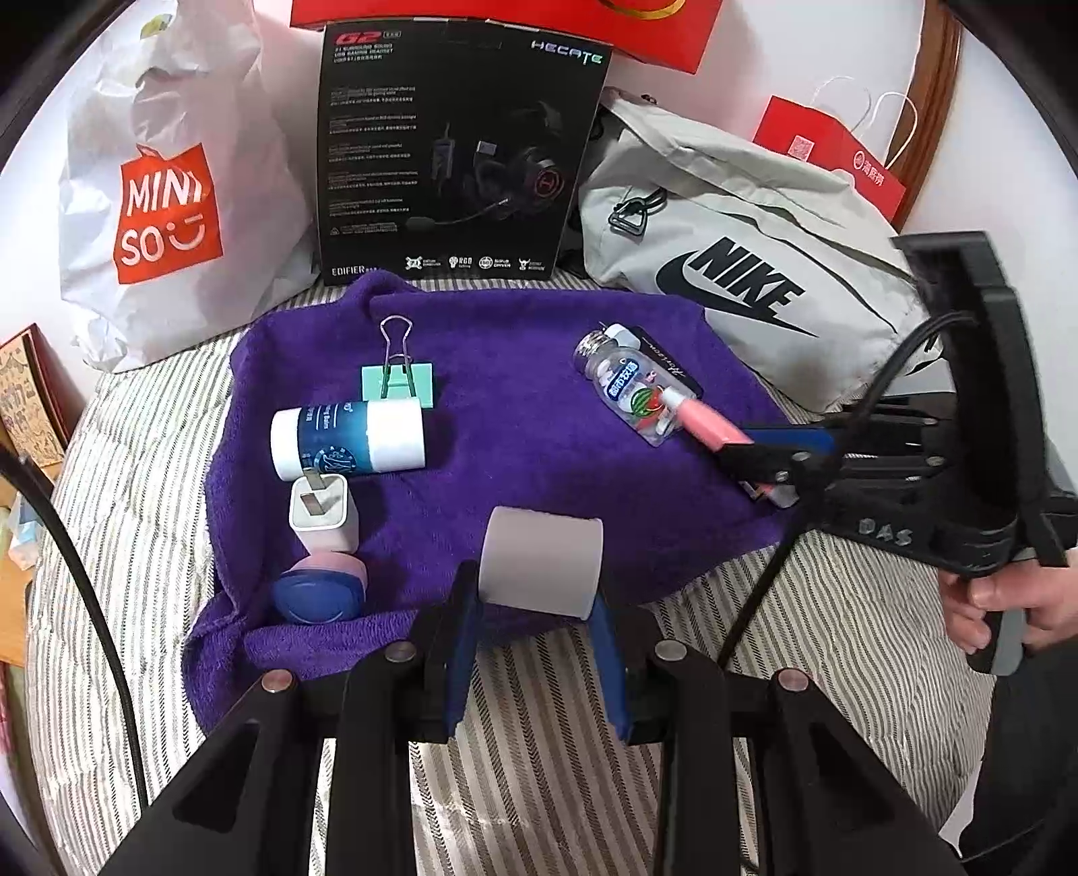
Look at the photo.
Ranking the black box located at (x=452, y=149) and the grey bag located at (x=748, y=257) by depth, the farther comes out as the grey bag.
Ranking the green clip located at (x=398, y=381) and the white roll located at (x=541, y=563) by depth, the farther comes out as the green clip.
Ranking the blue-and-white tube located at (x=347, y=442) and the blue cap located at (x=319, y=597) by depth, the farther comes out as the blue-and-white tube.
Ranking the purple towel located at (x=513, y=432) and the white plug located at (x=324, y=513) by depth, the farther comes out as the purple towel.
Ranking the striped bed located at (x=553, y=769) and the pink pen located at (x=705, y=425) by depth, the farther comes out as the pink pen.
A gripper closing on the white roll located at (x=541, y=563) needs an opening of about 1.2 inches.
